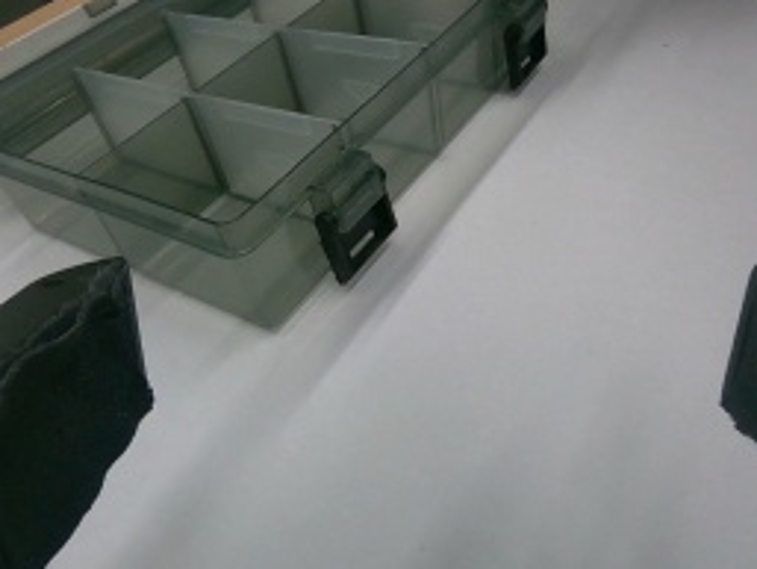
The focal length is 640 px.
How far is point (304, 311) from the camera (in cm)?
19.2
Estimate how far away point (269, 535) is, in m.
0.144
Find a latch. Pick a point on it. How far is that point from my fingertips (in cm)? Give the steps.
Where the fingertips would meet: pixel (416, 287), depth ~ 10.8 cm
Latch: pixel (354, 219), depth ~ 18.2 cm
Forward = object depth - fingertip depth = 18.2 - 10.8 = 7.4 cm
Right of the fingertips ~ -1.4 cm
Down from the fingertips ~ -2.3 cm
Straight-line distance = sqrt(forward**2 + right**2 + down**2) = sqrt(7.4**2 + (-1.4)**2 + (-2.3)**2) = 7.9 cm
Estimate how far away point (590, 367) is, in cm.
16.2
